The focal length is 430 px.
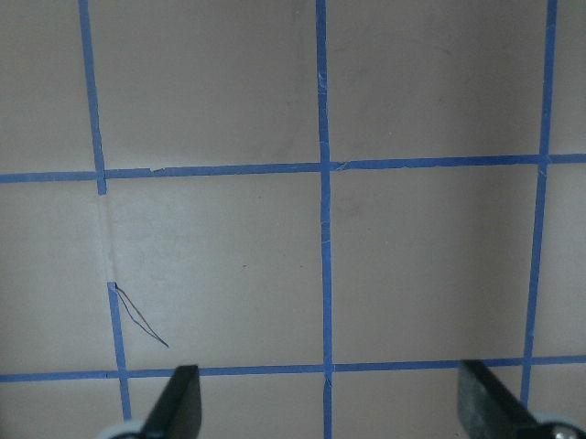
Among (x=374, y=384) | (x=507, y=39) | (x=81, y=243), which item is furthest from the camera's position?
(x=374, y=384)

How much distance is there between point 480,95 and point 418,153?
0.087 m

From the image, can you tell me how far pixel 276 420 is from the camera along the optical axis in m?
0.523

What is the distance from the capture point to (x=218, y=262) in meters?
0.486

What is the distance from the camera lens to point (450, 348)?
506mm

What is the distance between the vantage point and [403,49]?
0.443m

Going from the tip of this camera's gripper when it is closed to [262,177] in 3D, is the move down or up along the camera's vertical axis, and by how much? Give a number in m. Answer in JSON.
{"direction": "up", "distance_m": 0.103}

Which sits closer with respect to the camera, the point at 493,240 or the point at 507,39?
the point at 507,39

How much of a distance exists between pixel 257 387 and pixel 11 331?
29.9cm

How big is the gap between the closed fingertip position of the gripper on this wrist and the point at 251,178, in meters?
0.330

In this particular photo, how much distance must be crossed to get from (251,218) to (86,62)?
0.237m

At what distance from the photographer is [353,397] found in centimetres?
51.8

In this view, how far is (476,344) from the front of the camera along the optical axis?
50.5 cm

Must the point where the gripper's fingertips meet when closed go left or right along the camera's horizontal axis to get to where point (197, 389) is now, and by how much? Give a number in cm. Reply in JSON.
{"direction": "left", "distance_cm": 4.4}

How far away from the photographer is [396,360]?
0.509 meters

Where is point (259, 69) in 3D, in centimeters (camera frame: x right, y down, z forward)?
(-3.7, -15.8, 44.6)

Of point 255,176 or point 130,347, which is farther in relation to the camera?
point 130,347

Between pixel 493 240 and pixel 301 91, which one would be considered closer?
pixel 301 91

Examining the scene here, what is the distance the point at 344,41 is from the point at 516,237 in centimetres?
28.8

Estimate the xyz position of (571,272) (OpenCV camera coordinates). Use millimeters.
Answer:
(319, 61, 489)

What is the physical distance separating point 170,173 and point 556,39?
1.416 ft

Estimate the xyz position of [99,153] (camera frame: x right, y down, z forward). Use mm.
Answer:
(-212, -72, 462)

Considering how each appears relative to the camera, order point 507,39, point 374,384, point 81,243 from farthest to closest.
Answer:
point 374,384 → point 81,243 → point 507,39

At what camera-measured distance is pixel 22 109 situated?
45.3cm

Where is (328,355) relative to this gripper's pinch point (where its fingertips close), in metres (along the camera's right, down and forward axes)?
(0.028, 0.104, 0.347)

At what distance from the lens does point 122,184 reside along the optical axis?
469mm

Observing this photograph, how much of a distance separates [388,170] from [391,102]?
72 millimetres
